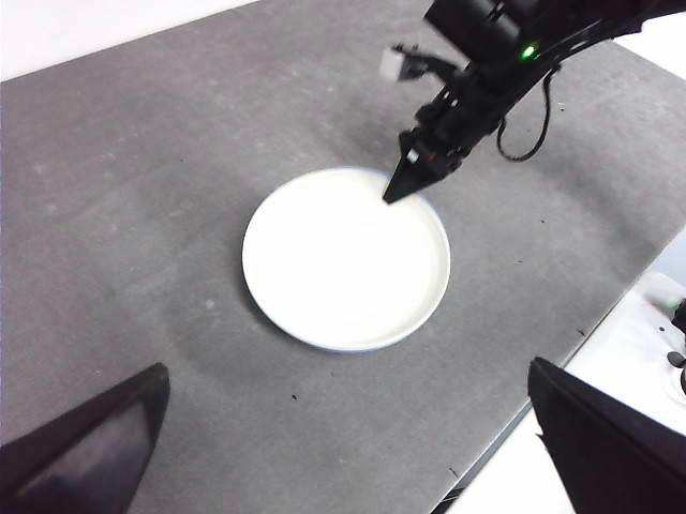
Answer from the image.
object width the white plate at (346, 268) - 21.5 cm.
